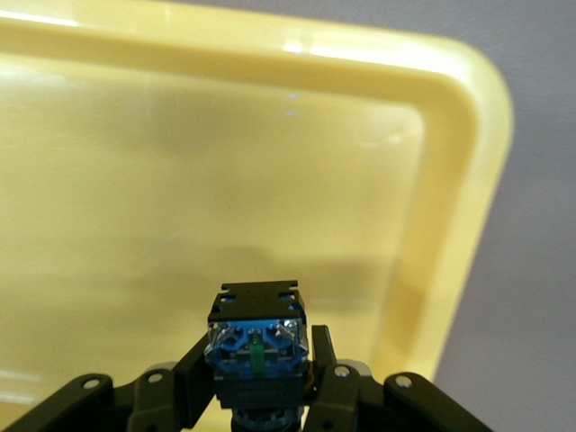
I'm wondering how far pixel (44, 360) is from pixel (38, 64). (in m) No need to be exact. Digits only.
0.17
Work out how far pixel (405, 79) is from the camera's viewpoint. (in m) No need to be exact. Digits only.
0.14
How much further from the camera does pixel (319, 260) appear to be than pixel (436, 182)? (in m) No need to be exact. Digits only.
0.03
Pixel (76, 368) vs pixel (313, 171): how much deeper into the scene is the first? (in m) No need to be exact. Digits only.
0.05
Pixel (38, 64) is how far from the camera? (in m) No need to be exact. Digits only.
0.16
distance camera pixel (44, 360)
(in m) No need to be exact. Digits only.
0.22
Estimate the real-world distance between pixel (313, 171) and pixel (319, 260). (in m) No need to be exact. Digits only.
0.05
